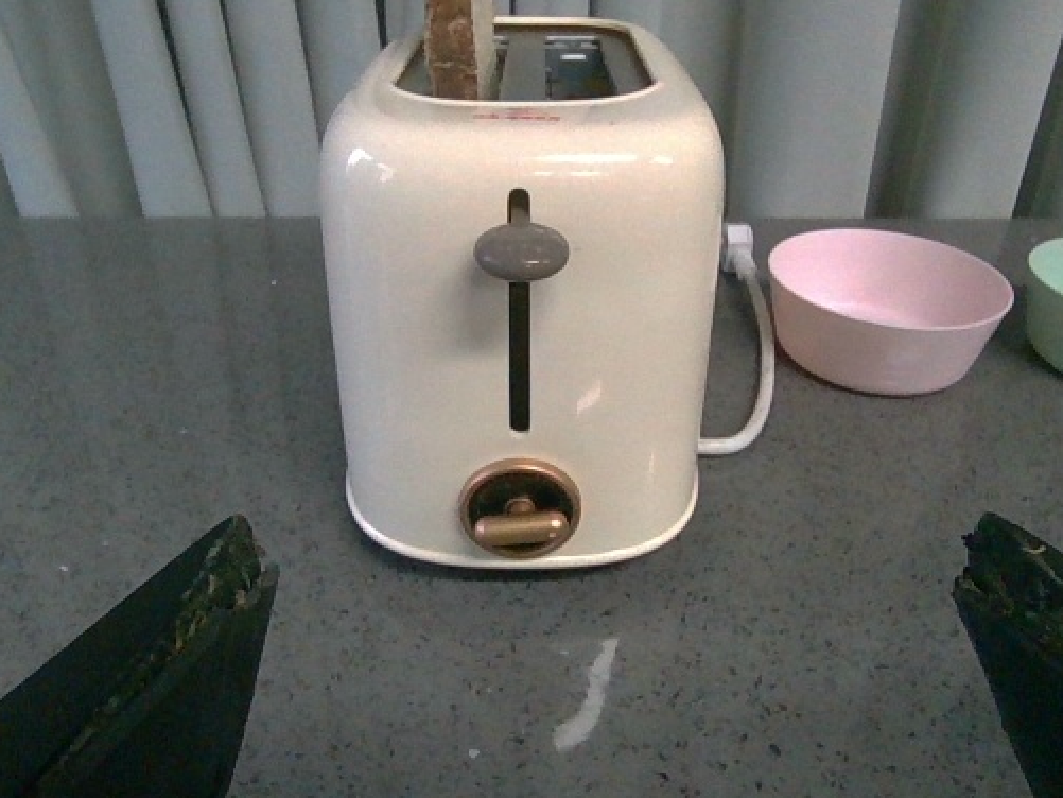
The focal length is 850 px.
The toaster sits 8.3 in from the camera.
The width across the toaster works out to 4.6 in.
